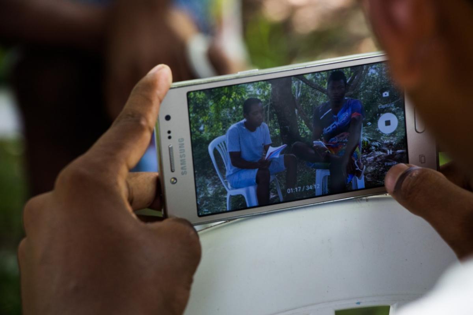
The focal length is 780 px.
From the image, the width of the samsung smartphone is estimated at 6.9 centimetres.
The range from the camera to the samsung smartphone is 38.6 centimetres.
